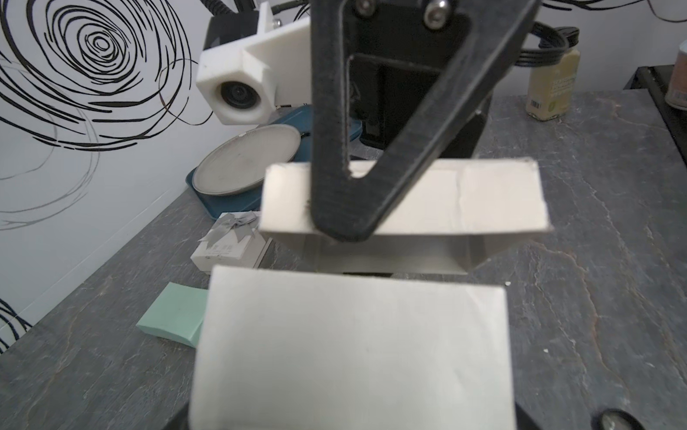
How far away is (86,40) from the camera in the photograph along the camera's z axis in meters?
0.440

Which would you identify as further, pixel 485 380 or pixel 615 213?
pixel 615 213

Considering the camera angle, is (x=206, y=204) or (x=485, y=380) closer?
(x=485, y=380)

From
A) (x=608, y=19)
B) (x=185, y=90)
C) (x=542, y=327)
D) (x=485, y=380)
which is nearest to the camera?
(x=485, y=380)

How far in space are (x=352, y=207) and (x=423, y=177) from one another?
21mm

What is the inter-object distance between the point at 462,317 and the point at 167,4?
683 mm

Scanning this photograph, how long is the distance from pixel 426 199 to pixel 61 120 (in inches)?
22.75

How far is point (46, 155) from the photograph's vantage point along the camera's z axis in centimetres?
42.8

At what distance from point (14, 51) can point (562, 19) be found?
0.781 meters

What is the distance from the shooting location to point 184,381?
0.957 ft

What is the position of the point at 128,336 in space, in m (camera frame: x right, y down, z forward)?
(-0.246, 0.129, 0.351)

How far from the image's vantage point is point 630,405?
0.621 ft

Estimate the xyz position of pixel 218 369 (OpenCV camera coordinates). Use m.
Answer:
(-0.029, 0.034, 0.071)

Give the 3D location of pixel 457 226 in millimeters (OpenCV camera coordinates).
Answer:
(29, 3, 72)

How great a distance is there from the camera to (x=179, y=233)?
0.471 m

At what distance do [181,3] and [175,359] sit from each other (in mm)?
573

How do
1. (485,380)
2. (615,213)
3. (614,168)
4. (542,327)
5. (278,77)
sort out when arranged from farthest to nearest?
(614,168) → (615,213) → (542,327) → (278,77) → (485,380)

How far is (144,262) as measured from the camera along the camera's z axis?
43.9 centimetres

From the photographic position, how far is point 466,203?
0.073 metres

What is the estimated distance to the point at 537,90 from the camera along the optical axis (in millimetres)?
399

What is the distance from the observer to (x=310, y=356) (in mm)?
69

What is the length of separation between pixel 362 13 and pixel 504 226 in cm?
7.0

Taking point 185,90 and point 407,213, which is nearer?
point 407,213
